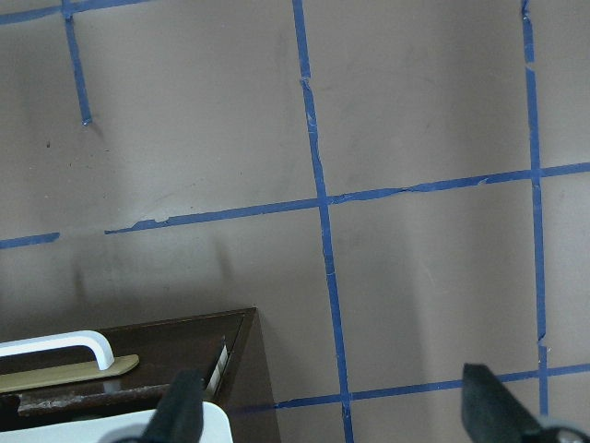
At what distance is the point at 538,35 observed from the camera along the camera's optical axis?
451 millimetres

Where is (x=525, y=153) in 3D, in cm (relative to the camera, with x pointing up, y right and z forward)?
(7.5, 25.0, 47.0)

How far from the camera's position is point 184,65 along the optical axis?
45.8 cm

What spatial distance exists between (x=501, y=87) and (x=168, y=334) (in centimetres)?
44.1

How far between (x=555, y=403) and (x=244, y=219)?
0.43 metres

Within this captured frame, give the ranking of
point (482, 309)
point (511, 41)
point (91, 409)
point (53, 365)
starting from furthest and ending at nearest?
point (482, 309)
point (511, 41)
point (53, 365)
point (91, 409)

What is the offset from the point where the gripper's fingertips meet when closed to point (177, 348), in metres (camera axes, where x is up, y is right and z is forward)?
(-0.061, -0.123, 0.241)

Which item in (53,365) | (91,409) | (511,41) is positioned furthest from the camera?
(511,41)

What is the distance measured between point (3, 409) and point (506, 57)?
568mm

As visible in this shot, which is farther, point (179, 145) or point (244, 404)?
point (179, 145)

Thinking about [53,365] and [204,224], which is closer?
[53,365]

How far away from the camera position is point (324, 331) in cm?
50.4

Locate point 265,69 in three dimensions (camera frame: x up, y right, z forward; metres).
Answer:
(0.162, -0.033, 0.459)

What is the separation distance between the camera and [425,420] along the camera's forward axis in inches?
20.49

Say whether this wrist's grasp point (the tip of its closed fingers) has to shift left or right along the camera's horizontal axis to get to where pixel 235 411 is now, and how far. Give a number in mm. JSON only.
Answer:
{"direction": "left", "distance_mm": 57}

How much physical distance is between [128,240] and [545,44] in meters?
0.50

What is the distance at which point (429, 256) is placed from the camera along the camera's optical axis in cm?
48.9

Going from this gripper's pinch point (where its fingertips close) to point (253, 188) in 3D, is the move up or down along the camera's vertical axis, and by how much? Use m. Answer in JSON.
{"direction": "up", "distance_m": 0.094}

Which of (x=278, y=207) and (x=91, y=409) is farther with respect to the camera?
(x=278, y=207)

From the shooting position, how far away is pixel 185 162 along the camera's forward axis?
0.47m

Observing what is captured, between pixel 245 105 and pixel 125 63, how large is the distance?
135mm

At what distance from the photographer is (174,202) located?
482 mm

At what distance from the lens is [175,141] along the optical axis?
0.47 meters

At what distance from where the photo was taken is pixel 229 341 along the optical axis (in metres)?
0.41

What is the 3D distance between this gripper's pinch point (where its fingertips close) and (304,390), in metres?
0.38

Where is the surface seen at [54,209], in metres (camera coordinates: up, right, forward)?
(0.013, -0.274, 0.484)

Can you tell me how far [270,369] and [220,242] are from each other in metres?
0.16
